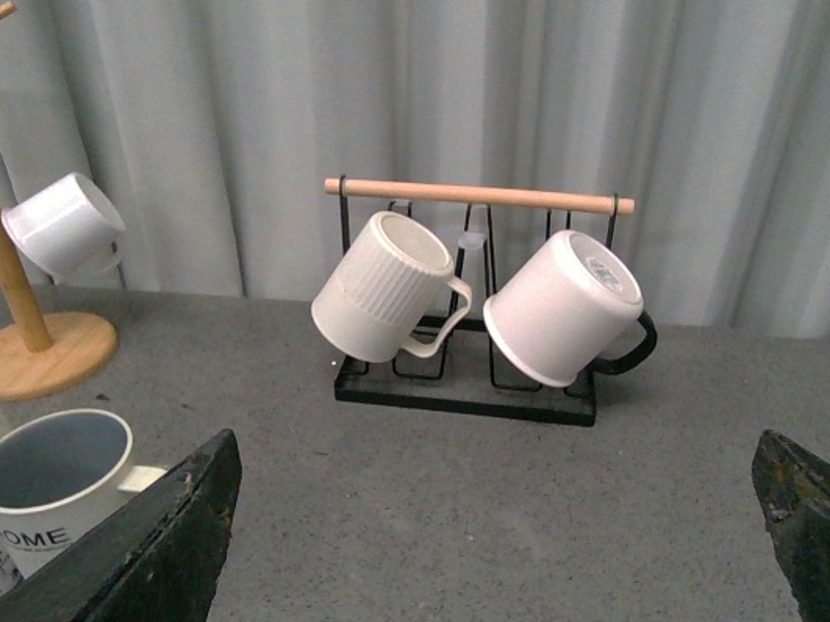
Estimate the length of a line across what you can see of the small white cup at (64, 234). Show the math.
Real size ≈ 8.0 cm
Edge pixels: (27, 255), (113, 208)
Size in pixels = √((113 − 27)² + (255 − 208)²) = 98 px
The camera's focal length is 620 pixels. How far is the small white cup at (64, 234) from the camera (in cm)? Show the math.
Distance = focal length × real size ÷ size in pixels = 620 × 8.0 ÷ 98 = 50.6 cm
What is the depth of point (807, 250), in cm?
63.5
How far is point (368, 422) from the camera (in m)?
0.53
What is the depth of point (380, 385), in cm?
56.2
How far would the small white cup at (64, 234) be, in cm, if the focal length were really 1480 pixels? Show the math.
Distance = focal length × real size ÷ size in pixels = 1480 × 8.0 ÷ 98 = 120.8 cm
